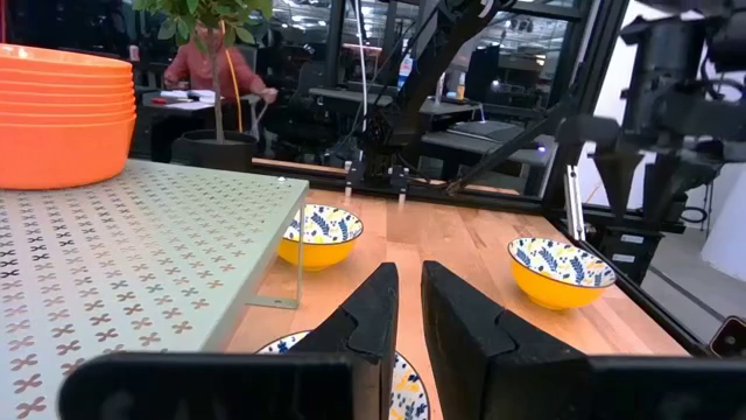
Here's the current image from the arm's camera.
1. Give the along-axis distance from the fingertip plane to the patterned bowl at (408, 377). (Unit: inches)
Approximately 4.0 in.
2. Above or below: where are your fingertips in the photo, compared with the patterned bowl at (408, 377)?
Above.
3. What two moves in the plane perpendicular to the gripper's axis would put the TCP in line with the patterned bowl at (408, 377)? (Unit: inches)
0.4 in to the right / 5.2 in down.
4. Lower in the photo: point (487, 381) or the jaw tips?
Point (487, 381).
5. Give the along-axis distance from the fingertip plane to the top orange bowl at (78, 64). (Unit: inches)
Approximately 6.6 in.
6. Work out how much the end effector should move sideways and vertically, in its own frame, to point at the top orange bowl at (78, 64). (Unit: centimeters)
20.7 cm to the left / 6.4 cm up.
